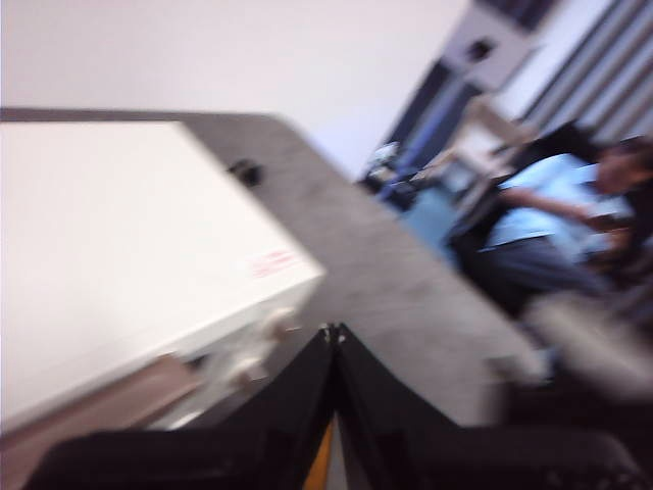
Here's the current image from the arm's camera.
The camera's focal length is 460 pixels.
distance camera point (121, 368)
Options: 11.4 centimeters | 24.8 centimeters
24.8 centimeters
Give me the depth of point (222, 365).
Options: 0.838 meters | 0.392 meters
0.392 meters
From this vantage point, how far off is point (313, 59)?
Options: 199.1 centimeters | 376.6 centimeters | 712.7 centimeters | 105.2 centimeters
105.2 centimeters
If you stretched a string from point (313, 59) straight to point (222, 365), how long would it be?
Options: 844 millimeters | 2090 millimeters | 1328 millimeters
844 millimeters
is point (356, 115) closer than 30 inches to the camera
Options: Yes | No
No
